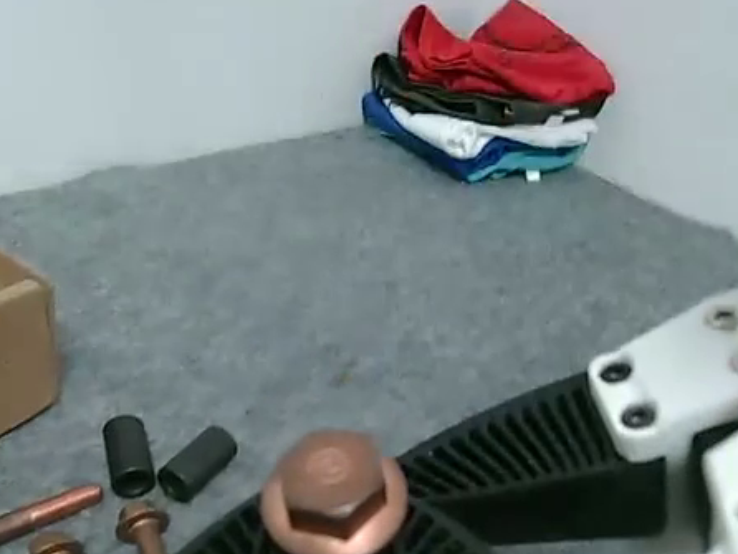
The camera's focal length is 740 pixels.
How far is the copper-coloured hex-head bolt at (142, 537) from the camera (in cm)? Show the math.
Real span ≈ 1.9 cm
Edge pixels: (115, 535), (163, 539)
Span in the image = √((163 - 115)² + (539 - 535)²) = 48 px
Depth = focal length · real span / span in the image = 740 · 1.9 / 48 = 29.3 cm
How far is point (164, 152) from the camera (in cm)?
56.9
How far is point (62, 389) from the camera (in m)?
0.36
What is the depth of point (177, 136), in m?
0.57
